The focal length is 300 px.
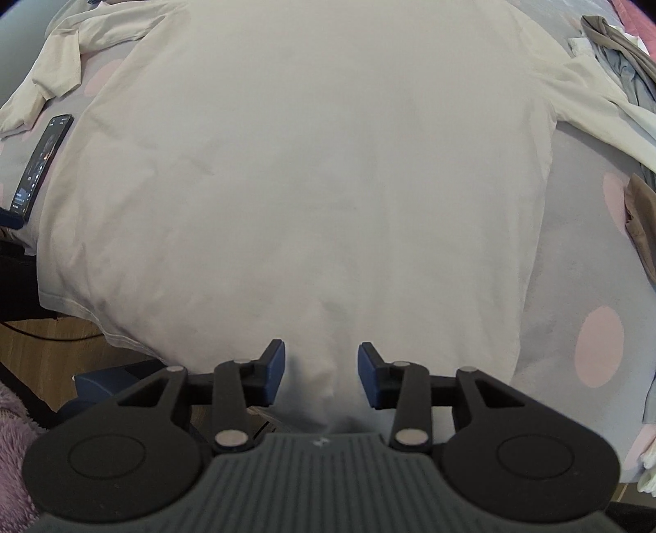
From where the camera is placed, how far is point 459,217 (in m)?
0.210

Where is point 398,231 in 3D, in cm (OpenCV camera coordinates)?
(5.5, -3.2, 21.2)

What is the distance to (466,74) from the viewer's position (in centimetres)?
24.1

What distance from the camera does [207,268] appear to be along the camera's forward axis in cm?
21.6

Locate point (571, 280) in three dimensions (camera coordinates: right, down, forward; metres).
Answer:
(0.212, 0.004, 0.195)

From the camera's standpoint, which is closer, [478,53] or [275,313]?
[275,313]

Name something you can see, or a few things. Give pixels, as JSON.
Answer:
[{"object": "phone", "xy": [42, 163]}]

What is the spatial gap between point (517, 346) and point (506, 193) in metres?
0.122

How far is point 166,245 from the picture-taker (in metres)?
0.225

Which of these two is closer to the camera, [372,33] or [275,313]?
[275,313]

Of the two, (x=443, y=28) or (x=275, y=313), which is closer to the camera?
(x=275, y=313)

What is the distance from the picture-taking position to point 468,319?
0.196 meters

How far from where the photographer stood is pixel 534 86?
0.771 feet

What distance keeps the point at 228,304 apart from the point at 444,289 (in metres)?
0.152

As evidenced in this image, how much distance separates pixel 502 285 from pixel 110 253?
32.9 centimetres

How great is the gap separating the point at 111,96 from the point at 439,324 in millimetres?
447

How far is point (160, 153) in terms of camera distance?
0.249 metres

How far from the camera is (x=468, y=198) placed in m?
0.212
